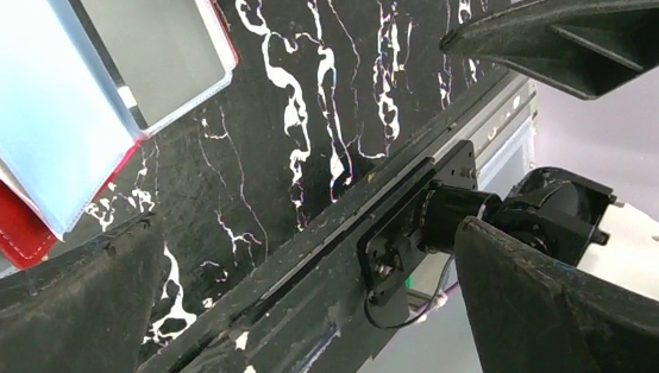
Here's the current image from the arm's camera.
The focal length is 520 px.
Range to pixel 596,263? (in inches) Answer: 14.4 in
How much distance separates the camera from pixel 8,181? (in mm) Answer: 172 mm
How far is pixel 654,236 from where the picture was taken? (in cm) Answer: 37.6 cm
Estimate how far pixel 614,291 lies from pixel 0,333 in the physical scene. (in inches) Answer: 3.9 in
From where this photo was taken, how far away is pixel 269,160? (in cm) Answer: 32.5 cm
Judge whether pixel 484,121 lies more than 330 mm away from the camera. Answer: yep
